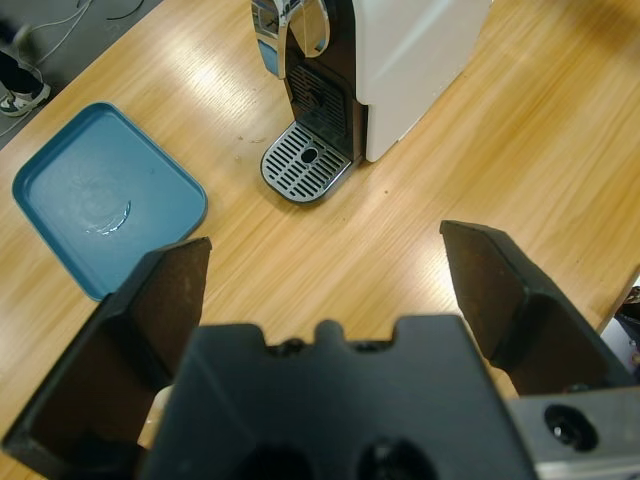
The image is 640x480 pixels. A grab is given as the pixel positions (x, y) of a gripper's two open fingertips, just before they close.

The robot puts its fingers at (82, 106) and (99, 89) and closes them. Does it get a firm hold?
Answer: No

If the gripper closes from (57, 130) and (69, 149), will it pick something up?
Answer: Yes

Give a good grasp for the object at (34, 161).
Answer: [[136, 146], [153, 127]]

